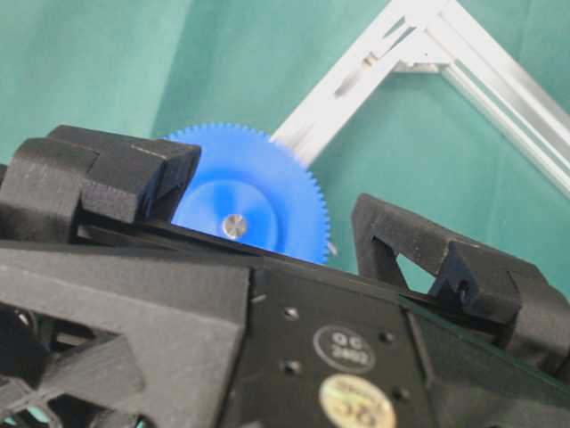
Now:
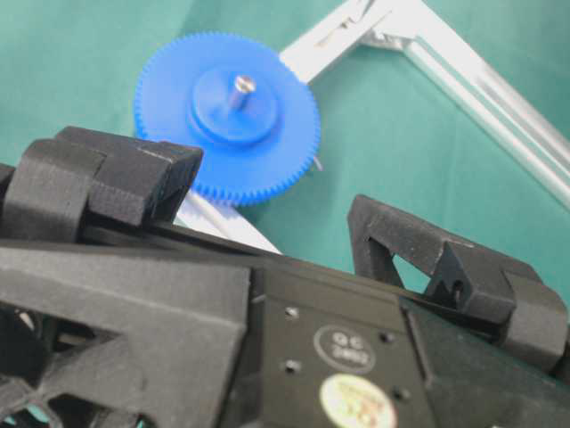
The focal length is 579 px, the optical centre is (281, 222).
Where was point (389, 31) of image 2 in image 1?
[421, 59]
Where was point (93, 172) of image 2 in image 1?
moved
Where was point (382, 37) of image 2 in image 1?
[414, 65]
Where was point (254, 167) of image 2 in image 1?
hidden
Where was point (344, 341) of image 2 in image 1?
moved
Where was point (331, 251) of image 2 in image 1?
hidden
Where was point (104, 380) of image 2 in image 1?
moved
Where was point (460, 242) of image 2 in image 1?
moved
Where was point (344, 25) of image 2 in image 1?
[367, 61]
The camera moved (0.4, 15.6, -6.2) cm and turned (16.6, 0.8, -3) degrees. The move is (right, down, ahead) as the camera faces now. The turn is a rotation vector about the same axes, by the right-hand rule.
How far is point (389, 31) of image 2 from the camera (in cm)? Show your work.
Match in image 1: (421, 59)
Lens distortion: small
Corrected for the turn = (421, 59) rotated by (-16.6, -0.8, 3) degrees = (411, 238)
Shift in y = 238 - 31 = 207 px
Pixels from centre = 238 - 222 = 16 px
Depth = (focal length × move down - pixels from centre × move ahead) / shift = (579 × 15.6 - 16 × (-6.2)) / 207 = (9032.4 - (-99.2)) / 207 = 9131.6 / 207 = 44.1 cm
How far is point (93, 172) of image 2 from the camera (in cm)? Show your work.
Match in image 1: it moved, so can't triangulate
Estimated depth ≈ 12.1 cm
